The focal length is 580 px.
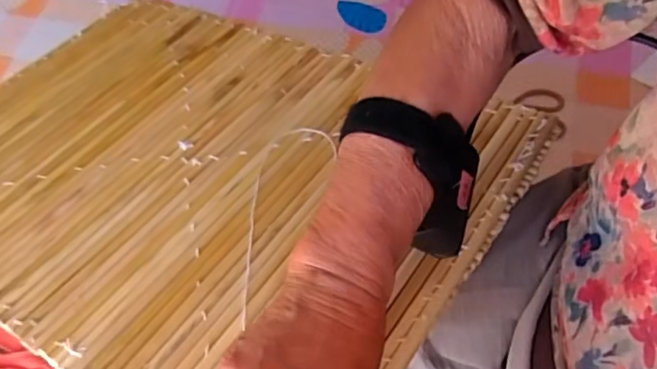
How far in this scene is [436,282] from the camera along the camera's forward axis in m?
0.372

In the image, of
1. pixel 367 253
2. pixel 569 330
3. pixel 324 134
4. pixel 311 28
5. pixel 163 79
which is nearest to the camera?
pixel 367 253

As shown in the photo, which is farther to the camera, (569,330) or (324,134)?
(324,134)

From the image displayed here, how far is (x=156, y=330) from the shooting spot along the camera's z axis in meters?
0.369

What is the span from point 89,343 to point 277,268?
126mm

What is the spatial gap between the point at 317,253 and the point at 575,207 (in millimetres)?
181

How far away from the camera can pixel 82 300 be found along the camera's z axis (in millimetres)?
387

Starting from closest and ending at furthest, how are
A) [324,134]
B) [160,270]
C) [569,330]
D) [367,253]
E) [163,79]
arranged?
[367,253]
[569,330]
[160,270]
[324,134]
[163,79]

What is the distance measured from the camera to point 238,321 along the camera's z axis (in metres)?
0.368

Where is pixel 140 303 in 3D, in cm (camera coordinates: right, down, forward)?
(-12.4, 7.9, 38.3)

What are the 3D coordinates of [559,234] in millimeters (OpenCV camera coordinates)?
(163, 36, 407)

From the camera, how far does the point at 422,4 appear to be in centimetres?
32.5

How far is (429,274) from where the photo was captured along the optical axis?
37.3 centimetres

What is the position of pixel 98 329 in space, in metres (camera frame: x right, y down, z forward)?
(-0.147, 0.093, 0.370)

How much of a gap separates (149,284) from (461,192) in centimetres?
21.6

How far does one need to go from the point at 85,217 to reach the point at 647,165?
0.371 m

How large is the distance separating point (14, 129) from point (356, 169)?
35.1 cm

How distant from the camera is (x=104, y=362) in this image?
354 mm

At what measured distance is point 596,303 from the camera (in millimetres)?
304

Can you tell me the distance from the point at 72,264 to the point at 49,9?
2.226 feet

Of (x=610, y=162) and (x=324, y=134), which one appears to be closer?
(x=610, y=162)

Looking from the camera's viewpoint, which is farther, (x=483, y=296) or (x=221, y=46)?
(x=221, y=46)

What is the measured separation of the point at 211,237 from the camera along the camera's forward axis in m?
0.411
